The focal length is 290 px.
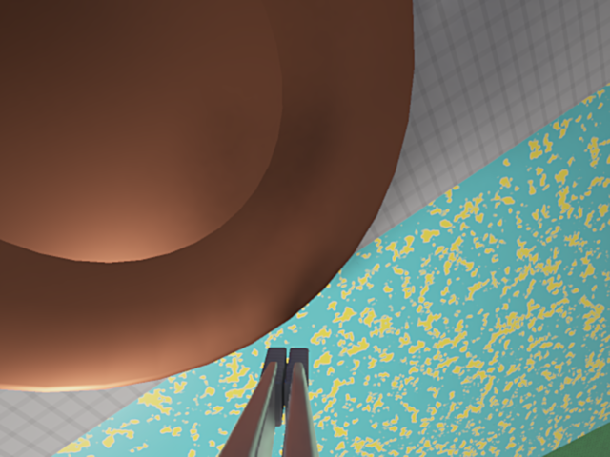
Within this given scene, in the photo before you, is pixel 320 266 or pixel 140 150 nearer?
pixel 140 150

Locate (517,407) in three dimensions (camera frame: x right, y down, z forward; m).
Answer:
(0.184, 0.155, 0.253)

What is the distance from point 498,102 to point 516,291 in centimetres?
13.4

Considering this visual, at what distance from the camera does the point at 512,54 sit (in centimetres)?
15.5

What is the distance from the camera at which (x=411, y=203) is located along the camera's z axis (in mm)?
166

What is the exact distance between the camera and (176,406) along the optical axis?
167 millimetres

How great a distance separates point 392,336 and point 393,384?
41 millimetres

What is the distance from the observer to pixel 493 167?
0.571 feet

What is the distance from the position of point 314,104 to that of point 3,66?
0.113 metres

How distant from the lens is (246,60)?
0.121 metres

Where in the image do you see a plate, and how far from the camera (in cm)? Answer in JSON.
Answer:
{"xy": [184, 174], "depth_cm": 12.8}

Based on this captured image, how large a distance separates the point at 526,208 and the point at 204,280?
0.203m

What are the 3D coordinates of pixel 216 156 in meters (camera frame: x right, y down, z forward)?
(-0.039, -0.032, 0.129)

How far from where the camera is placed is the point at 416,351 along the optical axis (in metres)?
0.203

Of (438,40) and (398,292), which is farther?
(398,292)

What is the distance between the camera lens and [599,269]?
0.747ft

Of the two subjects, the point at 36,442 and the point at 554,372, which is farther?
the point at 554,372

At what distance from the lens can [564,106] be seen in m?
0.173
